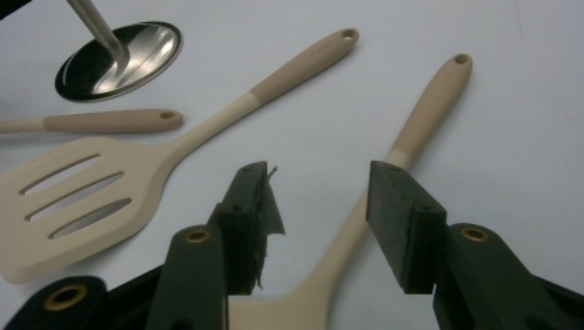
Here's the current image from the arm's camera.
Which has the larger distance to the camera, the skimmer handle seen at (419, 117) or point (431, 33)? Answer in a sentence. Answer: In terms of distance to the camera, between the skimmer handle seen at (419, 117) and point (431, 33) the larger belongs to point (431, 33).
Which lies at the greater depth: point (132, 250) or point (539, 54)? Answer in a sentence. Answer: From the camera's viewpoint, the farther of point (132, 250) and point (539, 54) is point (539, 54).
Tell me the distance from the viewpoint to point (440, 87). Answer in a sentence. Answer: The depth at point (440, 87) is 0.220 m.
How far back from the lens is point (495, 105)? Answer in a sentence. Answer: Seen from the camera, point (495, 105) lies at a depth of 0.221 m.
